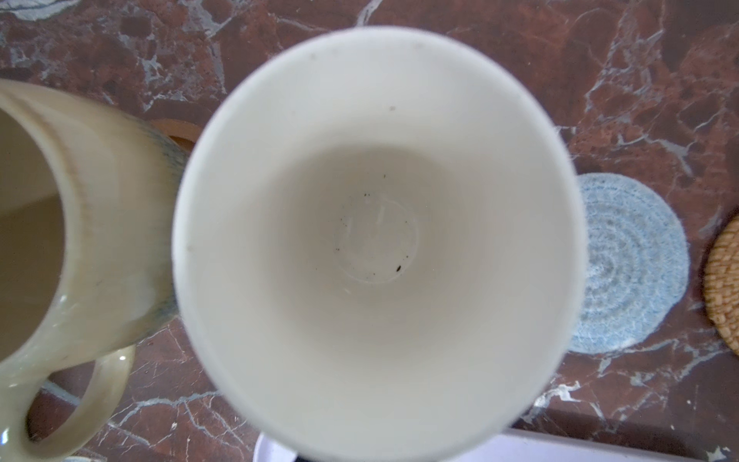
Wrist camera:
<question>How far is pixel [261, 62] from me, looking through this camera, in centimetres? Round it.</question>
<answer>~17 cm</answer>
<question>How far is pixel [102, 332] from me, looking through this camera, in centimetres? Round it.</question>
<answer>~9 cm</answer>
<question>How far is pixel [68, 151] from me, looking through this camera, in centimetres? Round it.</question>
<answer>~8 cm</answer>
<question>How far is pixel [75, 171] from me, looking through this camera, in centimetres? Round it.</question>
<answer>~8 cm</answer>
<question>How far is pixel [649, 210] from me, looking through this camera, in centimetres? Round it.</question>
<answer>~16 cm</answer>
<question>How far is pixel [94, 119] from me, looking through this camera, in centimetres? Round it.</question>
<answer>~9 cm</answer>
